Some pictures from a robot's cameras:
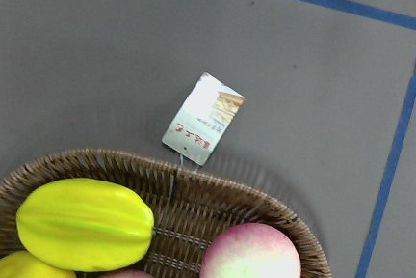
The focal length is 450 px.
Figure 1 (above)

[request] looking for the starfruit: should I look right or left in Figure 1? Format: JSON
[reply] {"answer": "left"}
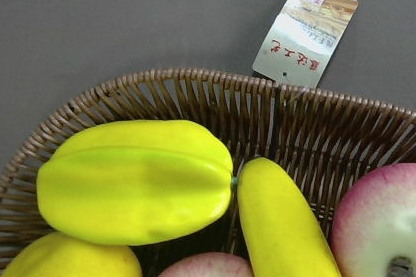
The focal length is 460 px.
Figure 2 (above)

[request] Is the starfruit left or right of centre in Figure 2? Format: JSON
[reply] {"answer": "left"}
